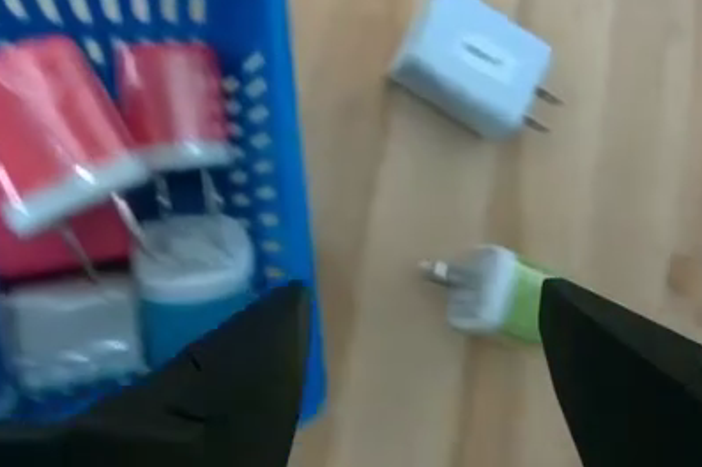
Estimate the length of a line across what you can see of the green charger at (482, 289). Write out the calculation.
Real span ≈ 3.0 cm
Endpoints: (474, 334), (491, 245)
Span in pixels = √((491 - 474)² + (334 - 245)²) = 91 px
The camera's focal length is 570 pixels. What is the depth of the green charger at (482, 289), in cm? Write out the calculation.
Depth = focal length × real span / span in pixels = 570 × 3.0 / 91 = 18.8 cm
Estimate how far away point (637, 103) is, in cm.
24.0
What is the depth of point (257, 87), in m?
0.143
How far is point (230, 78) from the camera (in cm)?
15.4
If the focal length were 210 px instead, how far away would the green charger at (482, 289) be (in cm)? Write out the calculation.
Depth = focal length × real span / span in pixels = 210 × 3.0 / 91 = 6.9 cm
